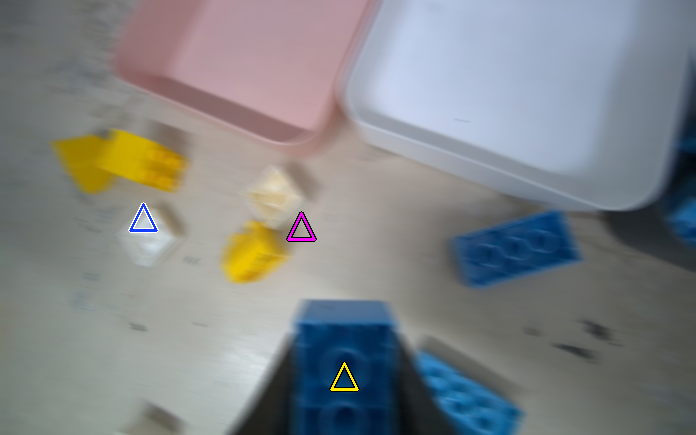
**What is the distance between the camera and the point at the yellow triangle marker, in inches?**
3.1 in

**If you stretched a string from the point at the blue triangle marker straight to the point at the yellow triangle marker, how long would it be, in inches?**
8.1 in

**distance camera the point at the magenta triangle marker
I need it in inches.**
7.6 in

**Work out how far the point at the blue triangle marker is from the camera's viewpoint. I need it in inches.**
7.8 in

